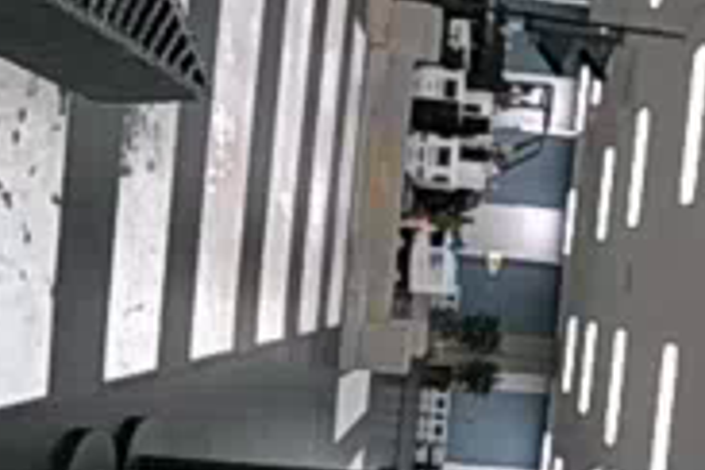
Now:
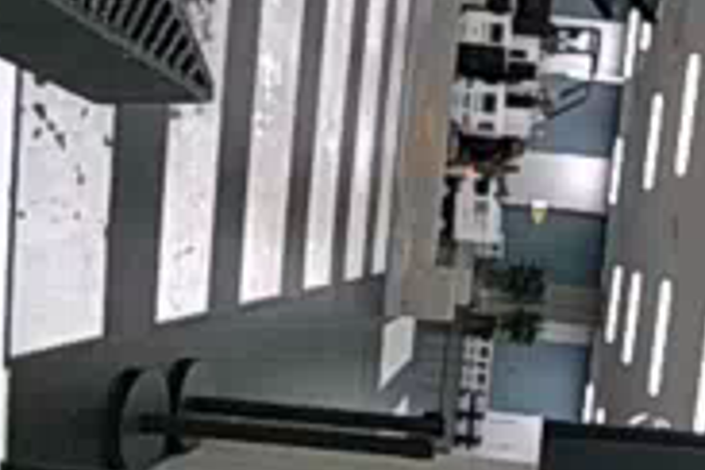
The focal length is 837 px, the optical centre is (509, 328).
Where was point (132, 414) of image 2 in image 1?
out of view
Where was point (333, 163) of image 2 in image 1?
[287, 218]
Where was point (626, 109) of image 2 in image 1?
[578, 162]
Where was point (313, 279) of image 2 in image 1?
[267, 333]
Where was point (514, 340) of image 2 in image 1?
[471, 391]
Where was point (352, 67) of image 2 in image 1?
[306, 122]
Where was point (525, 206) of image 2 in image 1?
[481, 257]
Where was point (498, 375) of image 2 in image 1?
[455, 427]
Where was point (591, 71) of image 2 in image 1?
[544, 125]
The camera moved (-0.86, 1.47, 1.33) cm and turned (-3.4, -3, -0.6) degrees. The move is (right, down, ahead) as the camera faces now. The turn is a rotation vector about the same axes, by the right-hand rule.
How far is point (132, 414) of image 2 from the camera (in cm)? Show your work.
Match in image 1: out of view, so can't triangulate
Depth by eye: about 236.1 cm
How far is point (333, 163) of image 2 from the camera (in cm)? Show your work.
Match in image 1: (287, 218)
Lens distortion: small
Corrected for the turn = (287, 218) rotated by (3.4, 3, 0.6) degrees = (333, 167)
Shift in y = 167 - 163 = 4 px, too small to triangulate
Depth by eye: about 441.9 cm
